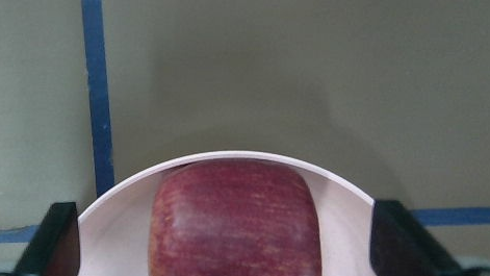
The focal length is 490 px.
Is the plate at column 336, row 186 found to the left or right of the apple at column 233, row 251 in this wrist-cam image?
1: left
2: right
2
Assuming the plate at column 336, row 186 stays put, should the apple at column 233, row 251 be carried down or up in the picture to reach it?
1: down
2: up
2
Does 13 centimeters of forward motion overshoot the plate at column 336, row 186, in terms of where the gripper's fingertips end up?
1: Yes
2: No
1
Would the gripper's fingertips pass the apple at column 233, row 251 on a forward move of 3 centimeters?
1: No
2: Yes
2
